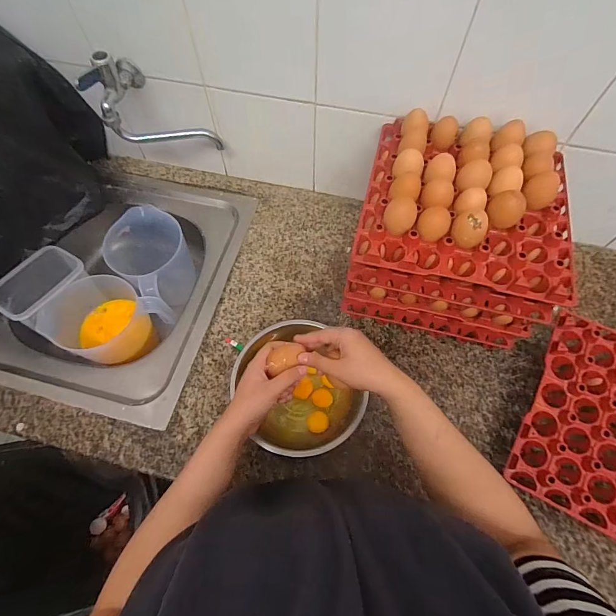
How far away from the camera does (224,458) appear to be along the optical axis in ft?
1.28

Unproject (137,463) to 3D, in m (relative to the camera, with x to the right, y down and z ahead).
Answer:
(-0.263, 0.240, 0.534)

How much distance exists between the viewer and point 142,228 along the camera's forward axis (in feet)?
2.44

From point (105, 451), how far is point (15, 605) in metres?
0.57

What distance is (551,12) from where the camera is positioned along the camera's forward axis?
44.0cm

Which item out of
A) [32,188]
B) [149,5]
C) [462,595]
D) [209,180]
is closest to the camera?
[462,595]

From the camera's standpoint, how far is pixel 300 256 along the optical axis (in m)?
0.71

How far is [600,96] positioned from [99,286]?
87.9cm

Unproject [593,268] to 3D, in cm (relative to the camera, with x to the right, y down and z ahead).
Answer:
(55.9, -7.8, 69.2)

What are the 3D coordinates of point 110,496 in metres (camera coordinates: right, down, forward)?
(-0.591, 0.565, 1.034)

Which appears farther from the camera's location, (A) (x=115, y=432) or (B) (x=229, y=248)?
(B) (x=229, y=248)

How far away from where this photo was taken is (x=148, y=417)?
56.7cm

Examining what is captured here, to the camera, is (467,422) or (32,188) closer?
(467,422)

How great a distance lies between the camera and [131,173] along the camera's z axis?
80.4 centimetres

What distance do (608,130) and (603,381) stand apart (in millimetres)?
373

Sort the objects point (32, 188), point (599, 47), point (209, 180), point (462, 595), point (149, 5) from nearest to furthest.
point (462, 595), point (599, 47), point (149, 5), point (32, 188), point (209, 180)

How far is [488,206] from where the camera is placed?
0.49m

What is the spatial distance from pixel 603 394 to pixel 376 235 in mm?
414

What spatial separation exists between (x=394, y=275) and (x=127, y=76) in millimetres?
591

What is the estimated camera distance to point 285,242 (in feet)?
2.36

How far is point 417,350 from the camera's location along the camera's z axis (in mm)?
619

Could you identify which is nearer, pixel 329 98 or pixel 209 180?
pixel 329 98

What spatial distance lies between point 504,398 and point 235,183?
689mm
